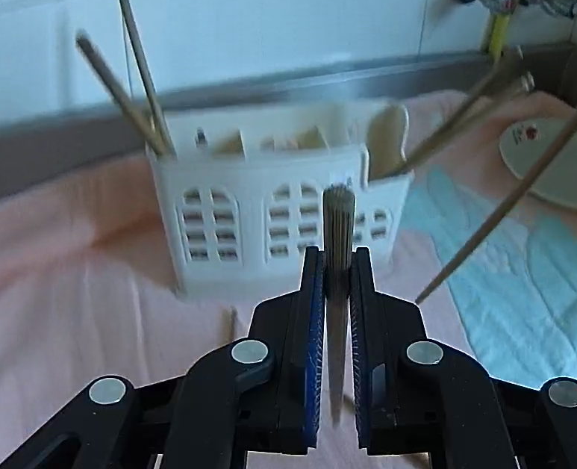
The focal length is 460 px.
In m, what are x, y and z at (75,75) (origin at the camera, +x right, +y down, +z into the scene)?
(-0.195, -0.132, 0.365)

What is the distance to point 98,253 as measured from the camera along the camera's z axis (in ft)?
1.340

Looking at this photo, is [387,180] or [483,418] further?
[387,180]

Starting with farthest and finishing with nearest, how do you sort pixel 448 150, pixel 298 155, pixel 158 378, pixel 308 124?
pixel 448 150 → pixel 308 124 → pixel 158 378 → pixel 298 155

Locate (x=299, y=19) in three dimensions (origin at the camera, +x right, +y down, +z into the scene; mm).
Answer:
(8, -208, 414)

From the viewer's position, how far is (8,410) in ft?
0.935

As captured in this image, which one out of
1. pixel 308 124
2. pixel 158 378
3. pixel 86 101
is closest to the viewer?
pixel 158 378

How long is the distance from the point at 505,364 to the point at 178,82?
0.382 meters

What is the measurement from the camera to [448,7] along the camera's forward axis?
46.9cm

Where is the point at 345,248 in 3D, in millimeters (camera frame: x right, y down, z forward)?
(15, 4, 118)

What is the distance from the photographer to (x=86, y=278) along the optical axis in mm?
386

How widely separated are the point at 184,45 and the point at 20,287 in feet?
0.885

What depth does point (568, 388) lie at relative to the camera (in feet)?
0.217

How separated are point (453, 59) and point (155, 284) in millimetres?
421

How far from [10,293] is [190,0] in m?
0.309

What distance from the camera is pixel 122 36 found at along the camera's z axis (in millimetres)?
359

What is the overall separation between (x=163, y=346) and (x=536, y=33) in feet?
2.035

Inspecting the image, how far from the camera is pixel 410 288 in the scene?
1.297 ft

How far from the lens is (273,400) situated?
0.078 m

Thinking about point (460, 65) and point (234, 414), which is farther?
point (460, 65)

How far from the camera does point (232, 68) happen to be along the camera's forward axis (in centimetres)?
42.3

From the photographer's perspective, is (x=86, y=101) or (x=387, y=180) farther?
(x=86, y=101)

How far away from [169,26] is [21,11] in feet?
0.450
